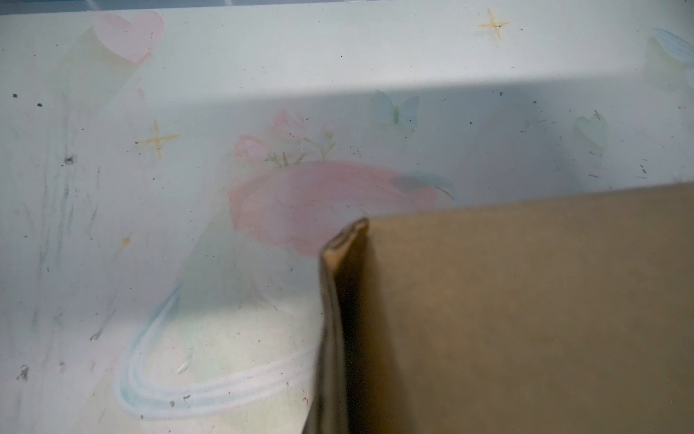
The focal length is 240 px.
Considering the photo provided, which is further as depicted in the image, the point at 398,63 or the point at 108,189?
the point at 398,63

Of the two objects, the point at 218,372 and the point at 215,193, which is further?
the point at 215,193

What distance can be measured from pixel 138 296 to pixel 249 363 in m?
0.09

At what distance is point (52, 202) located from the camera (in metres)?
0.17

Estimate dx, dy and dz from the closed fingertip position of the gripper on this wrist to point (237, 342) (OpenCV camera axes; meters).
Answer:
(-0.068, 0.017, 0.075)

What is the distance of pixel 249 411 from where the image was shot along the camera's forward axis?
0.16 metres

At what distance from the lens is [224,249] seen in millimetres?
180

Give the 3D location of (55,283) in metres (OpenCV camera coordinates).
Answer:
(-0.192, 0.028, 0.165)

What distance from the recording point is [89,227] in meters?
0.17

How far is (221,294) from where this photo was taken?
17.4 centimetres

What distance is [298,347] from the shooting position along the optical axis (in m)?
0.17

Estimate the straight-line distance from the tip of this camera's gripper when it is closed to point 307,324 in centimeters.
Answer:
8.5

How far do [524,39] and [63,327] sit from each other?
455 millimetres

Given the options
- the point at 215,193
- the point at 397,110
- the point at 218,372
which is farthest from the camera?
the point at 397,110

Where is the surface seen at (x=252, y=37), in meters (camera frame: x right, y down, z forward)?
(-0.077, -0.167, 0.218)

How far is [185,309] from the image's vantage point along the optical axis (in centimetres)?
17.0

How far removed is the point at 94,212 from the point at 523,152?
355 mm

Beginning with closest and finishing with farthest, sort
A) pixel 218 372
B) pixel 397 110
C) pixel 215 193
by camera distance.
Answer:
1. pixel 218 372
2. pixel 215 193
3. pixel 397 110

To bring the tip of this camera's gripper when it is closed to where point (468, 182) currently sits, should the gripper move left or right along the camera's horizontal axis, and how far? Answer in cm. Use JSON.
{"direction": "right", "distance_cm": 11.5}

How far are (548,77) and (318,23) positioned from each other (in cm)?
23.3

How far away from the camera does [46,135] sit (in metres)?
0.18

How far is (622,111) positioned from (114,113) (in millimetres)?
466

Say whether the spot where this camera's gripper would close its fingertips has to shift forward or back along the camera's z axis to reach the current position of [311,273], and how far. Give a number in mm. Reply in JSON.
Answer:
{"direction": "forward", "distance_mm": 89}

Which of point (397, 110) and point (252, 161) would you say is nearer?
point (252, 161)

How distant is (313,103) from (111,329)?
0.22 metres

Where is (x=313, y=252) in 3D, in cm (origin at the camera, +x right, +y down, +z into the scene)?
(-1.9, 1.2, 18.6)

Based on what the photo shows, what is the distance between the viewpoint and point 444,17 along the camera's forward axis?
0.24m
